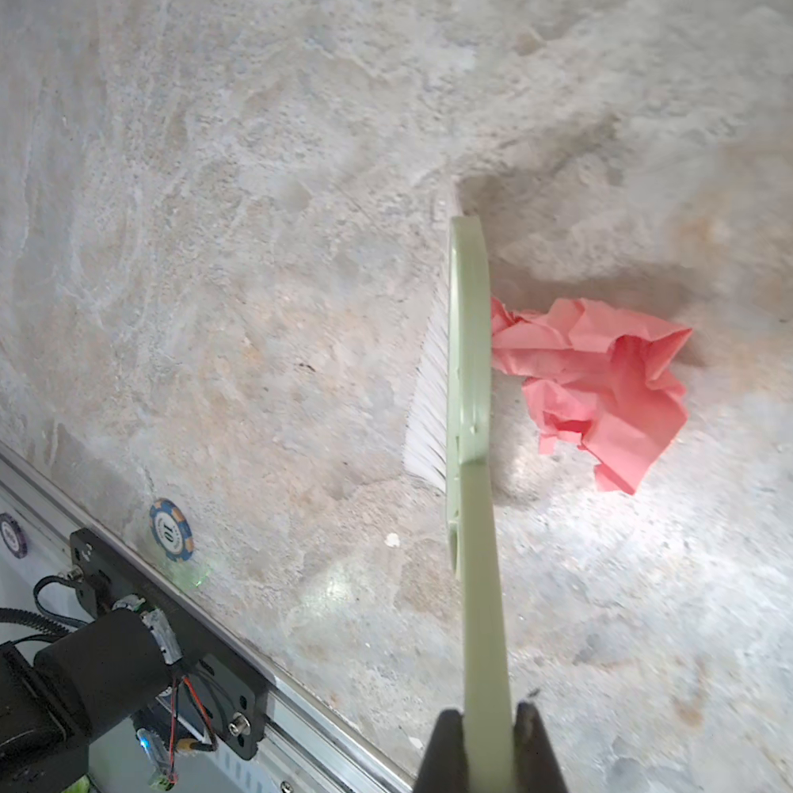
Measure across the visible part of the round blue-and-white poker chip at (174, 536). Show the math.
Actual span ≈ 4.0 cm
Edge pixels: (155, 502), (188, 559)
Span in pixels = √((188 − 155)² + (559 − 502)²) = 66 px
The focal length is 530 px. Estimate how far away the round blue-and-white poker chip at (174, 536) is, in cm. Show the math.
Depth = focal length × actual span / span in pixels = 530 × 4.0 / 66 = 32.1 cm
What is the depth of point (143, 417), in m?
0.326
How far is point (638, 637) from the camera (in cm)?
19.9
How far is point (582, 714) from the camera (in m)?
0.222
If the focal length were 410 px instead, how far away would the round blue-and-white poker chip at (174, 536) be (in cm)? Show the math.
Depth = focal length × actual span / span in pixels = 410 × 4.0 / 66 = 24.8 cm
